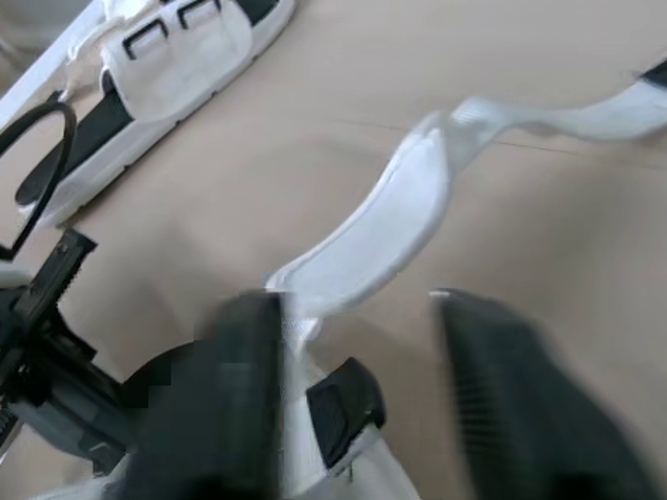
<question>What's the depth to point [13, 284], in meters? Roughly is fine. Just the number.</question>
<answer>0.23</answer>
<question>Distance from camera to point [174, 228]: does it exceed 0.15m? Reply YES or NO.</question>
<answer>YES</answer>
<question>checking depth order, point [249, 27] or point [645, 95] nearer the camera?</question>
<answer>point [645, 95]</answer>
